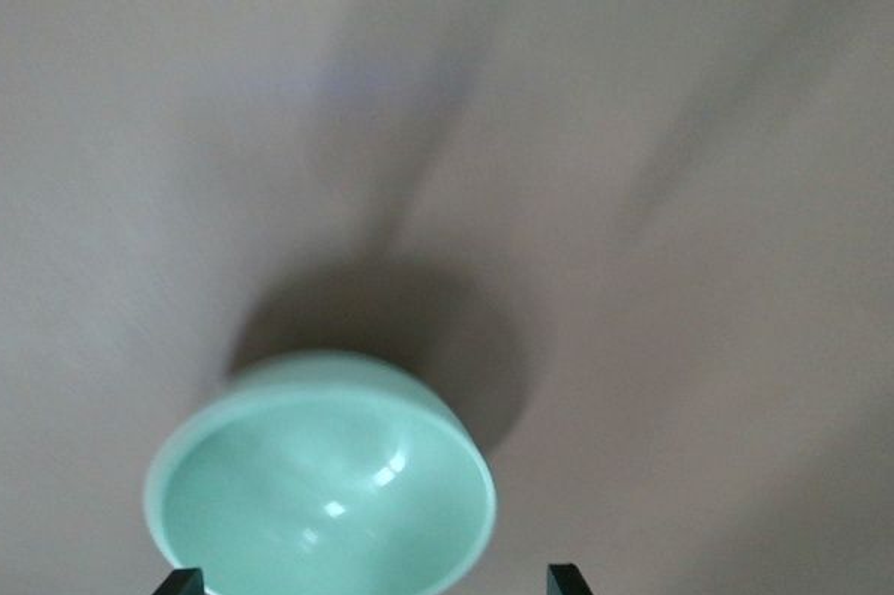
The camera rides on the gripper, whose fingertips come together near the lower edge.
Prompt: Is the green bowl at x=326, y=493 on the gripper's right or left side?
Response: left

Prompt: Moving forward 6 cm along where it's aimed, does the hand stay short of the green bowl? Yes or no?
Response: yes

